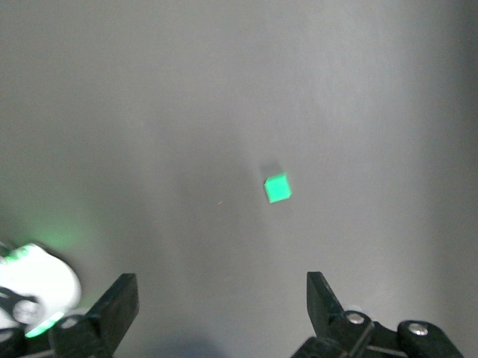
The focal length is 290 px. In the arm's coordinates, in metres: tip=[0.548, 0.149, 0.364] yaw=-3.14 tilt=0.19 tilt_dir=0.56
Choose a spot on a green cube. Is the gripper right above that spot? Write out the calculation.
Green cube: at (278, 188)
Going straight down, the gripper lands at: (267, 180)
Offset right in the picture ≈ 0.020 m
Offset up in the picture ≈ -0.011 m
Picture right, in the arm's axes = (cos(yaw), sin(yaw)) = (cos(-3.14), sin(-3.14)) = (-1.000, -0.002)
Picture up, in the arm's axes = (-sin(yaw), cos(yaw)) = (0.002, -1.000)
Move = offset right × picture right + offset up × picture up = 0.020 × (-1.000, -0.002) + (-0.011) × (0.002, -1.000) = (-0.020, 0.011) m
Target = tip + move = (0.548, 0.149) + (-0.020, 0.011) = (0.528, 0.160) m
Distance to move = √((-0.020)² + 0.011²) = 0.023 m
Lined up (within 0.02 m)? 0.023 ≥ 0.02, so no
